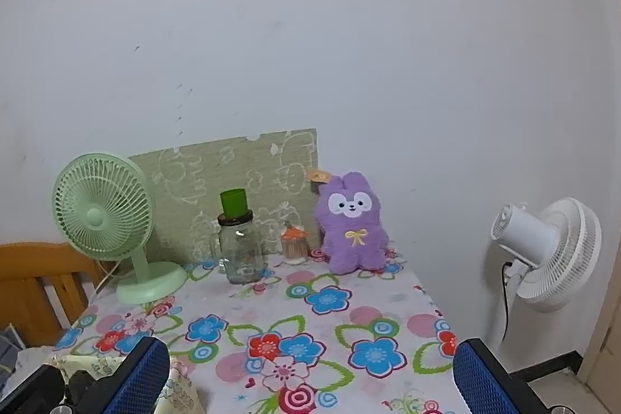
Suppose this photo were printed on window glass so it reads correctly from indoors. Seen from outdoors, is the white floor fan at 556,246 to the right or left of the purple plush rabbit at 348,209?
left
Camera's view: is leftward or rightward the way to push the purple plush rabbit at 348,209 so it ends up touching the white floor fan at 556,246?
rightward
